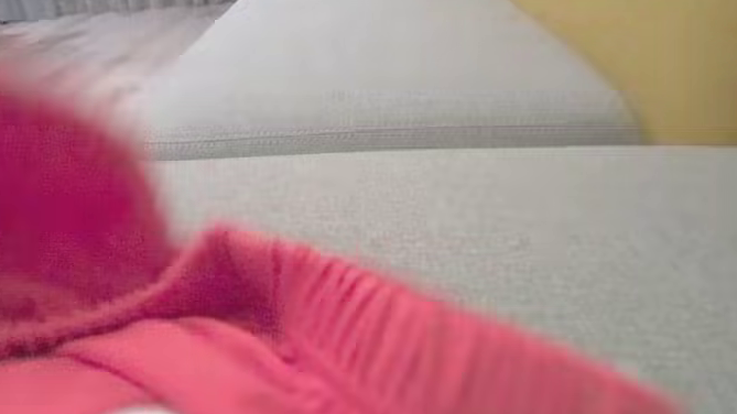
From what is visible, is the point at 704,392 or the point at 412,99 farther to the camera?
the point at 412,99

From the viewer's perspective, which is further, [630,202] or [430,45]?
[430,45]

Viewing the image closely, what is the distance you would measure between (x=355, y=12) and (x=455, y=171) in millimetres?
590

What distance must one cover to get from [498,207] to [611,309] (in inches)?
3.60

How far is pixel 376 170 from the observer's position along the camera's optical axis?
0.35m

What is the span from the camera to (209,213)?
29.5cm

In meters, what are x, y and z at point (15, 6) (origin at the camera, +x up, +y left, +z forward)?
(1.309, 2.262, 3.486)

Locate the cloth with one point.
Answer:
(240, 365)

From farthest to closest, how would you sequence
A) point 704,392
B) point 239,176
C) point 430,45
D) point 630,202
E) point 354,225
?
point 430,45 > point 239,176 > point 630,202 > point 354,225 > point 704,392

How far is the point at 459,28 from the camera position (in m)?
0.78

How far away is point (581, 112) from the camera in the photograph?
22.73 inches

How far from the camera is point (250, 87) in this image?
60.5 centimetres

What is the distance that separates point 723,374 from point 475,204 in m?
0.14

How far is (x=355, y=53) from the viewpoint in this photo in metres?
0.67

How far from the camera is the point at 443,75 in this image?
0.61m

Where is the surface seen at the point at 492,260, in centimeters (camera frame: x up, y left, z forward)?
(-2.5, -5.5, 25.5)

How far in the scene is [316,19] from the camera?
851 millimetres

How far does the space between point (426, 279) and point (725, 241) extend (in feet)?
0.48
